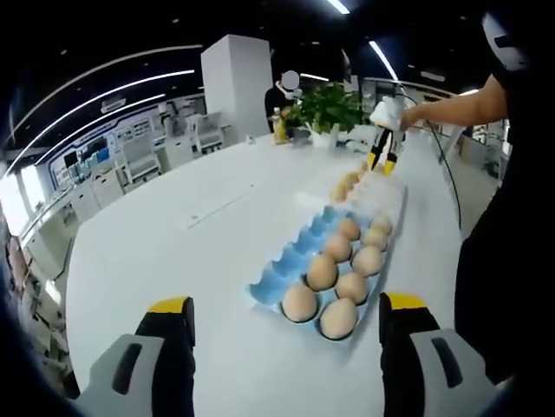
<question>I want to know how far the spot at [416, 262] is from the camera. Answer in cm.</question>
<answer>24.9</answer>
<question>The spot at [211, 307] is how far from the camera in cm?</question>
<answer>22.6</answer>
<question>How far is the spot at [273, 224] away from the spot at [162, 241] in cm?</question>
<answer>26.3</answer>
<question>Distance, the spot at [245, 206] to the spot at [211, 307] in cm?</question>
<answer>27.1</answer>
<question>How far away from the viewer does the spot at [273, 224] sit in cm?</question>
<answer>37.7</answer>
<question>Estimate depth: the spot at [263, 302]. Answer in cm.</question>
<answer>21.3</answer>
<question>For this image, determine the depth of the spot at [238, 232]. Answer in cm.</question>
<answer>36.7</answer>
